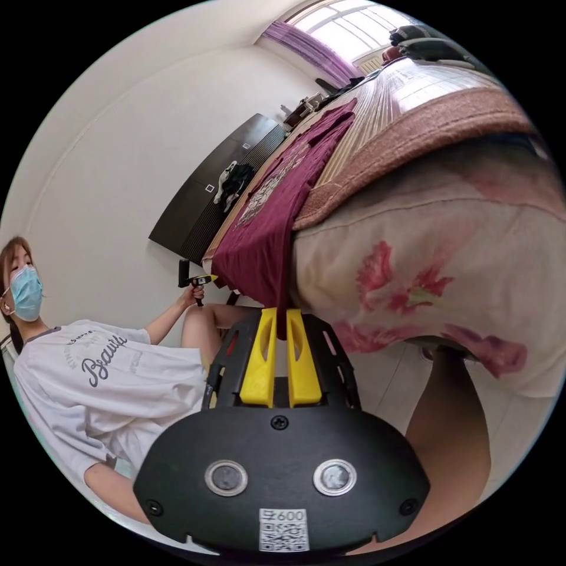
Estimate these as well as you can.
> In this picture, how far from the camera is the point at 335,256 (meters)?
That's 0.175 meters.
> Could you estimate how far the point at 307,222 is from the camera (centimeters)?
20.2 centimeters or so.
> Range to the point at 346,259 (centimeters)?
Close to 16.1 centimeters.
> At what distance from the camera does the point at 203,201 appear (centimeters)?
I'd say 180.3 centimeters.
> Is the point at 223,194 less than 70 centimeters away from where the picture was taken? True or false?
False.
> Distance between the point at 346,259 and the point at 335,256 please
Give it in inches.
Best guess: 0.7 inches.
